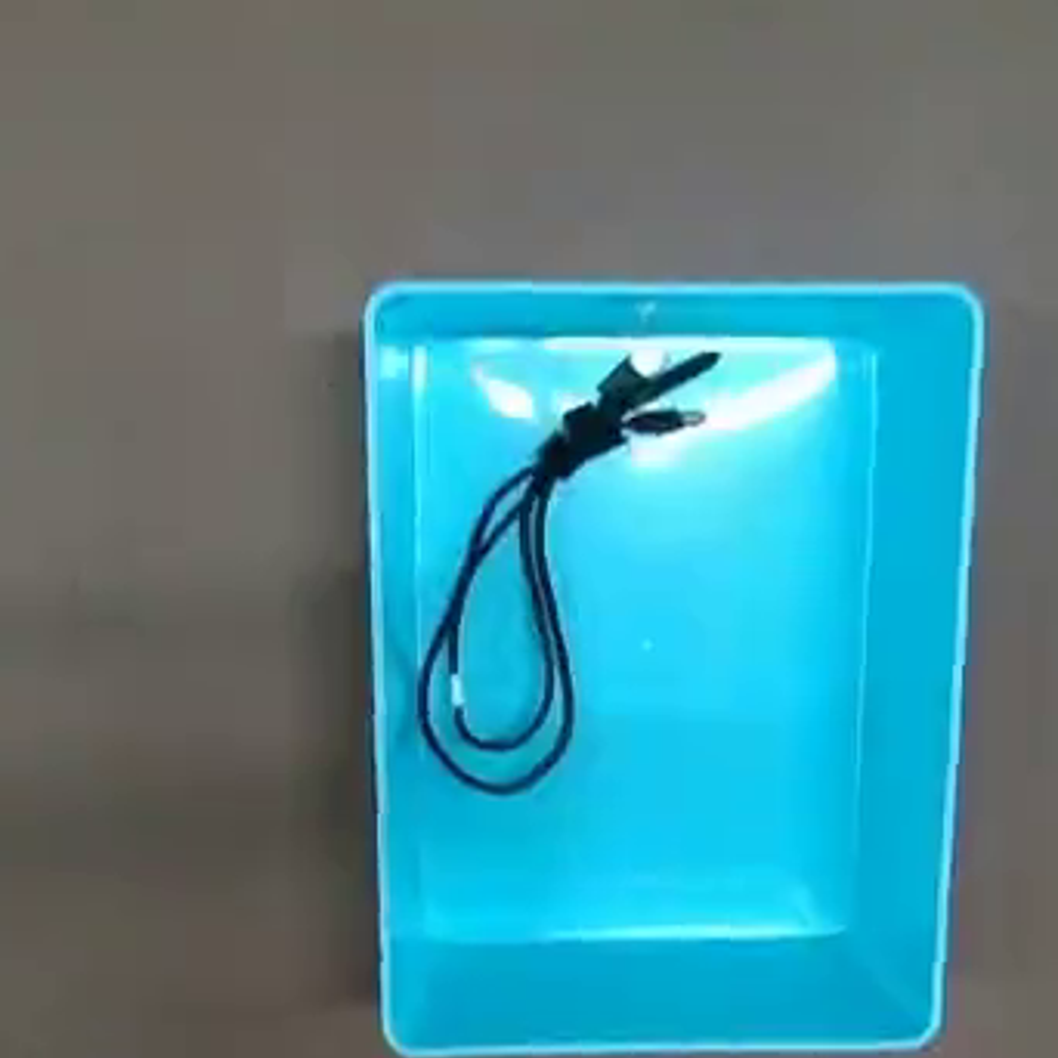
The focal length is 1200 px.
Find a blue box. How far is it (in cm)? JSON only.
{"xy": [722, 880], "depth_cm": 60.1}
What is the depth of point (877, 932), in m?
0.581
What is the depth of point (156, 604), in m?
0.573
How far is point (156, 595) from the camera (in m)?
0.572
